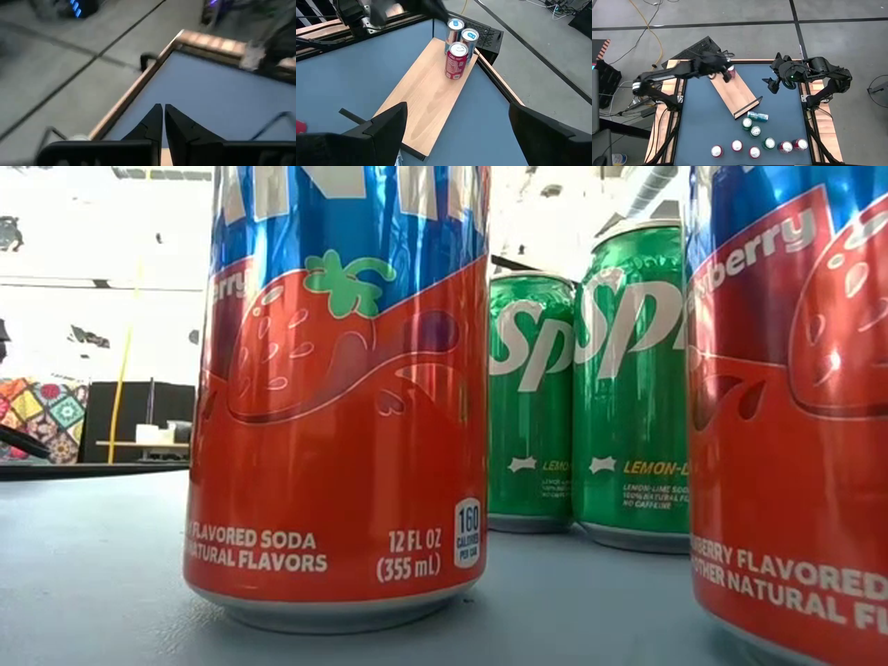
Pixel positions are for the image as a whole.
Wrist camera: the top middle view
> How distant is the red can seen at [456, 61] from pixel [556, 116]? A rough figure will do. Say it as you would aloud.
One hundred thirty-nine centimetres.
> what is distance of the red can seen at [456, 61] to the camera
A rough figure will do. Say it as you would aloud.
Forty-three centimetres.
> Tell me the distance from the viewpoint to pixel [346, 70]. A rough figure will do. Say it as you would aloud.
Fifty-six centimetres.
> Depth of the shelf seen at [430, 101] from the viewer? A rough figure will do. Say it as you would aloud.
Forty-seven centimetres.
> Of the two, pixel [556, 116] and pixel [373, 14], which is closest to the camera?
Pixel [373, 14].
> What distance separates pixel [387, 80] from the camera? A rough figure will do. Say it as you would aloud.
Fifty-five centimetres.
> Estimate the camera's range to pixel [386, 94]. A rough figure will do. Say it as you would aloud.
Fifty-two centimetres.
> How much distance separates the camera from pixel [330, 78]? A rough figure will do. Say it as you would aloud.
Fifty-three centimetres.
